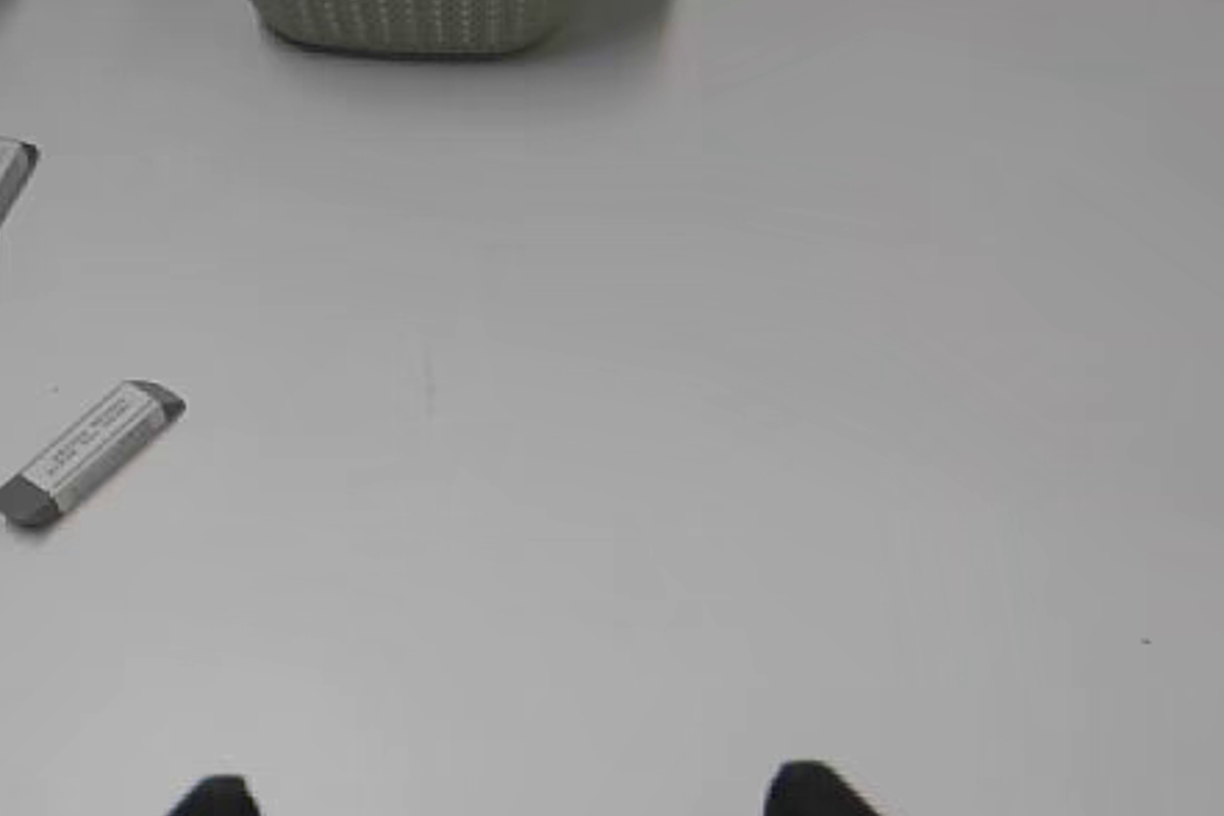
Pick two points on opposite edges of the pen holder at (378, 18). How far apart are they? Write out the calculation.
Actual span ≈ 11.0 cm
Edges: (265, 16), (564, 16)
Span in pixels = 564 - 265 = 299 px
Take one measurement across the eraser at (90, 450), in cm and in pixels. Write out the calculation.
Actual span ≈ 6.0 cm
Edges: (9, 519), (162, 390)
Span in pixels = √((162 - 9)² + (519 - 390)²) = 200 px
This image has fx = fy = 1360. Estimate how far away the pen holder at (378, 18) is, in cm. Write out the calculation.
Depth = focal length · actual span / span in pixels = 1360 · 11.0 / 299 = 50.0 cm
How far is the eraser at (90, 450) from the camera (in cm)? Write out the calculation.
Depth = focal length · actual span / span in pixels = 1360 · 6.0 / 200 = 40.8 cm
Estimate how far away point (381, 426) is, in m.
0.422
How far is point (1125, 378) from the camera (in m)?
0.431
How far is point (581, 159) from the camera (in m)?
0.485
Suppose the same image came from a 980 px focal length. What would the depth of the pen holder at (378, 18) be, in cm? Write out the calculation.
Depth = focal length · actual span / span in pixels = 980 · 11.0 / 299 = 36.1 cm
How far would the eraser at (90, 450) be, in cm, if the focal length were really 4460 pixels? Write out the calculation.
Depth = focal length · actual span / span in pixels = 4460 · 6.0 / 200 = 133.8 cm
